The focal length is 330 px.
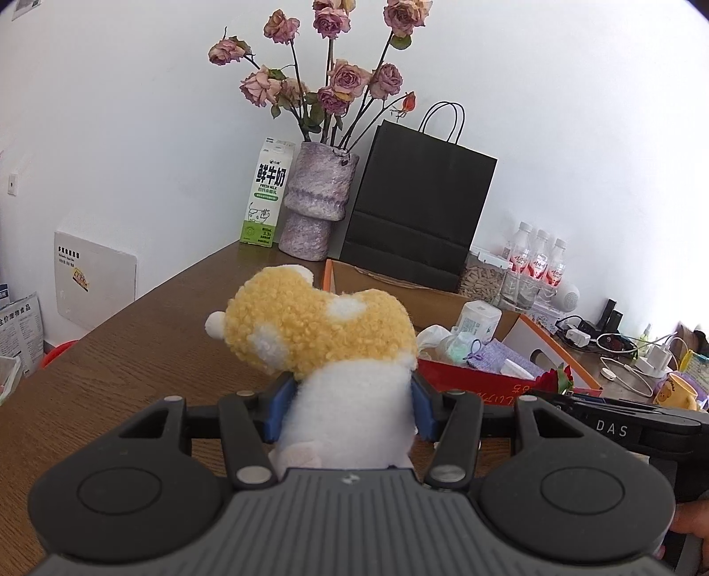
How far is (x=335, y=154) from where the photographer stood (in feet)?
1.957

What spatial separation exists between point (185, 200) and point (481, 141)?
0.747 metres

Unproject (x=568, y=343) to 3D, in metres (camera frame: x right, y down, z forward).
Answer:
(0.522, 0.113, 0.667)

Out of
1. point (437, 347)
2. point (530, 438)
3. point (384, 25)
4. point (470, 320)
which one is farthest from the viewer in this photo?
point (384, 25)

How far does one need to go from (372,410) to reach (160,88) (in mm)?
957

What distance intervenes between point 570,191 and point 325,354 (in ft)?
2.841

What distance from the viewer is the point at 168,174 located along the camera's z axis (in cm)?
72.8

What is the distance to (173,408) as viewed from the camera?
0.274 ft

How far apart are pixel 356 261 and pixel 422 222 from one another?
0.155 meters

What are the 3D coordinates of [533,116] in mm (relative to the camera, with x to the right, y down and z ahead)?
(453, -450, 646)

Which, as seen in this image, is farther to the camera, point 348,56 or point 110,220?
point 110,220

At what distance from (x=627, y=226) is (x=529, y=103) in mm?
469

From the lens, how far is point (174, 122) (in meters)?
0.683

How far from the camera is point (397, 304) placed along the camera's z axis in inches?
6.16

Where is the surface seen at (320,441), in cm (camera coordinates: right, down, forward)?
(-1.1, 5.0, 10.6)

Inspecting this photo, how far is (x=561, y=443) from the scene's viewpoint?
62mm

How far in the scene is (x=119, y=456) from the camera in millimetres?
55

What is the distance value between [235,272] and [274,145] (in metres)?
0.304

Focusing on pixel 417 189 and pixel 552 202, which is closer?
pixel 417 189

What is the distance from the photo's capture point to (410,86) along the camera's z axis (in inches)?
25.43

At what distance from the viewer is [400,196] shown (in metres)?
0.632

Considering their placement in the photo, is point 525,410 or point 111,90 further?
point 111,90

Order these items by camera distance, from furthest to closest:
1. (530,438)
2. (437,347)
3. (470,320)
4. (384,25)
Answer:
1. (384,25)
2. (470,320)
3. (437,347)
4. (530,438)
